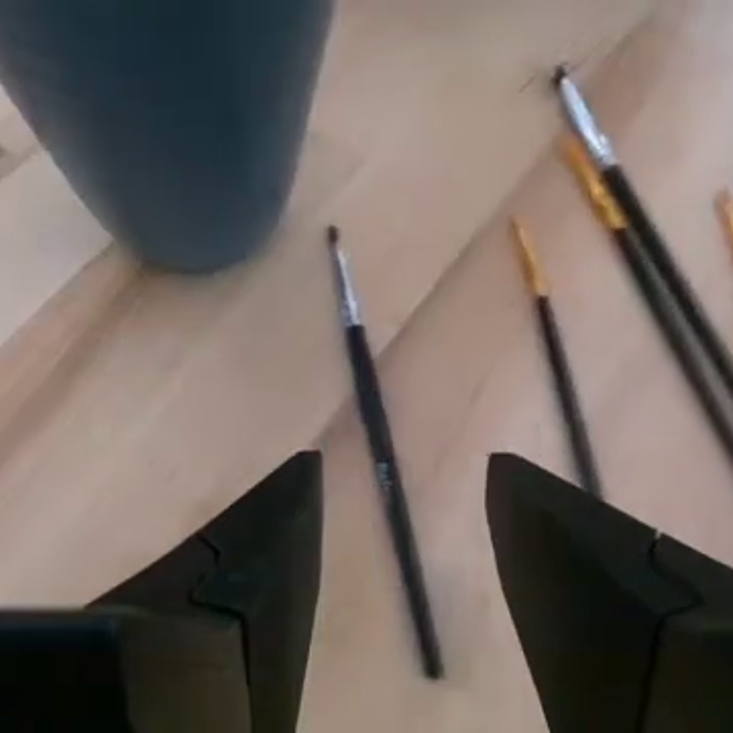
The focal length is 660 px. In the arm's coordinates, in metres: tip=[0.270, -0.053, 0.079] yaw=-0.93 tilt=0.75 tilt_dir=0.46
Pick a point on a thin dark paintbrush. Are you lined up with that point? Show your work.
Thin dark paintbrush: pixel (603, 204)
Going straight down, the gripper lands at: (338, 551)
Error right in the picture ≈ 0.095 m
Error up in the picture ≈ 0.121 m
Picture right, in the arm's axes = (cos(yaw), sin(yaw)) = (cos(-0.93), sin(-0.93)) = (0.598, -0.802)
Picture up, in the arm's axes = (-sin(yaw), cos(yaw)) = (0.802, 0.598)
Move = error right · picture right + error up · picture up = 0.095 · (0.598, -0.802) + 0.121 · (0.802, 0.598) = (0.154, -0.004) m
New position = tip + move = (0.270, -0.053) + (0.154, -0.004) = (0.424, -0.057) m
Length of the move = √(0.154² + (-0.004)²) = 0.154 m
Lined up (within 0.02 m)? 0.154 ≥ 0.02, so no
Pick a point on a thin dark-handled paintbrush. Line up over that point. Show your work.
Thin dark-handled paintbrush: pixel (355, 334)
Going straight down, the gripper lands at: (338, 551)
Error right in the picture ≈ 0.005 m
Error up in the picture ≈ 0.066 m
Picture right, in the arm's axes = (cos(yaw), sin(yaw)) = (cos(-0.93), sin(-0.93)) = (0.598, -0.802)
Picture up, in the arm's axes = (-sin(yaw), cos(yaw)) = (0.802, 0.598)
Move = error right · picture right + error up · picture up = 0.005 · (0.598, -0.802) + 0.066 · (0.802, 0.598) = (0.056, 0.035) m
New position = tip + move = (0.270, -0.053) + (0.056, 0.035) = (0.326, -0.018) m
Length of the move = √(0.056² + 0.035²) = 0.066 m
Lined up already (within 0.02 m)? 0.066 ≥ 0.02, so no
